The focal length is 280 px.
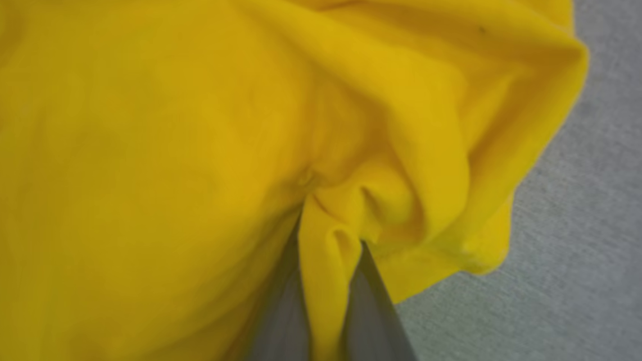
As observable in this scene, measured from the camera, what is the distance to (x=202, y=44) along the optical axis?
0.09m

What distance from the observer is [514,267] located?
96 millimetres

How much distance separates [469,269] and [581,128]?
2.63 inches

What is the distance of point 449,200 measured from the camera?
0.261 feet

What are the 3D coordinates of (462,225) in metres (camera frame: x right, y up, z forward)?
(0.043, -0.014, 0.085)

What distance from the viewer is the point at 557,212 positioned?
9.7 cm

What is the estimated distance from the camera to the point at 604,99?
0.10 m

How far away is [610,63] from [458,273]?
0.10 m

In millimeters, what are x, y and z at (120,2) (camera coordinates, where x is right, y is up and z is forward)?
(-72, 64, 95)

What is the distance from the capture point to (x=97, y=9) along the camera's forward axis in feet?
0.31

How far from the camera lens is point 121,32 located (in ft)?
0.31

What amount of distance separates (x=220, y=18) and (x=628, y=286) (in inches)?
6.76

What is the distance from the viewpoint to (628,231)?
0.10 metres

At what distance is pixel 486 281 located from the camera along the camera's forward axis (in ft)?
0.32

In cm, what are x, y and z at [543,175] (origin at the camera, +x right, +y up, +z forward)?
(7.9, 0.2, 9.9)

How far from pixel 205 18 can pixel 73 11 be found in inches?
2.02

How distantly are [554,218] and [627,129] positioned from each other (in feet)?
0.15
